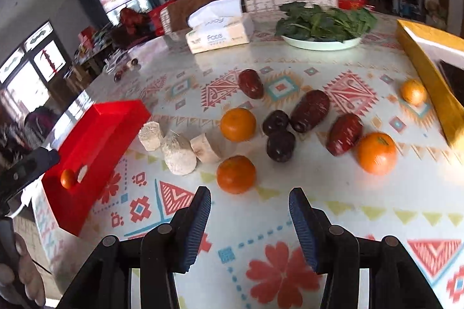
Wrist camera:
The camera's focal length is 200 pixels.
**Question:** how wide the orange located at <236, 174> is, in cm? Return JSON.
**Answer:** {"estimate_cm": 3.3}

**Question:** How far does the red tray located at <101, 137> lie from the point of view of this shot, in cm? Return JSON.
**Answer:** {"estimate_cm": 30.6}

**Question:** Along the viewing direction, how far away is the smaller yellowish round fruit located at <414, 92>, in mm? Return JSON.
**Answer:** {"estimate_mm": 161}

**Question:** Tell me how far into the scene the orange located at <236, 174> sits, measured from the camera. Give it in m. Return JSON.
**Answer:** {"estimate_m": 0.153}

